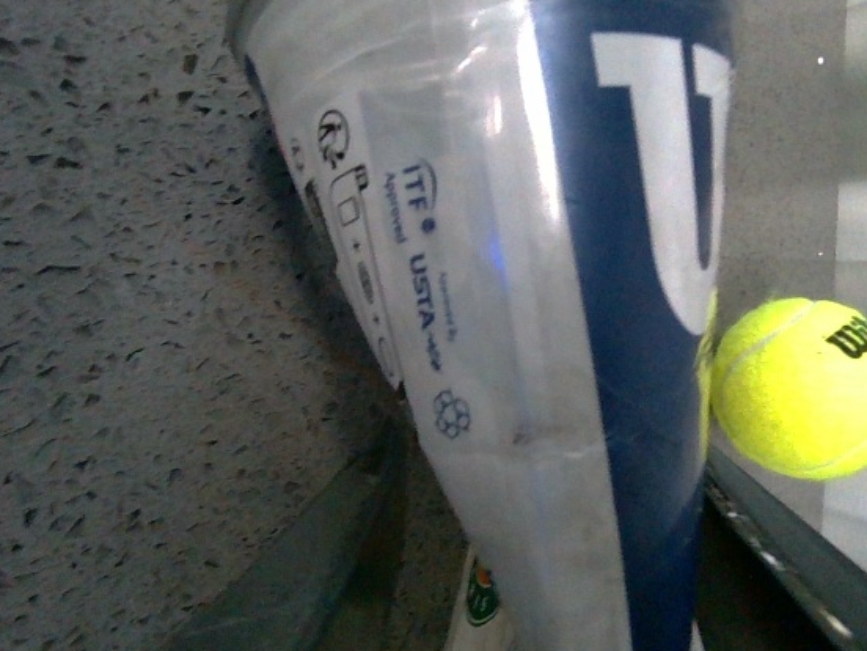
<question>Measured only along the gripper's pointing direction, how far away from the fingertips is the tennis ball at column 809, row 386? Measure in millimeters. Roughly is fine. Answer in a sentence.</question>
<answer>Only counting the approach direction, the tennis ball at column 809, row 386 is forward of the fingertip plane by 88 mm.</answer>
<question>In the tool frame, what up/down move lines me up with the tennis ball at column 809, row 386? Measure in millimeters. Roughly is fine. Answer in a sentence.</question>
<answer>The up/down move of the end effector in its own frame that lines it up with the tennis ball at column 809, row 386 is 57 mm down.</answer>
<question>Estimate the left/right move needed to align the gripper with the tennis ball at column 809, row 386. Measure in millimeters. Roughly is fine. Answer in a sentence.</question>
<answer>Laterally, the tennis ball at column 809, row 386 lies away from the gripper tips by 102 mm right.</answer>
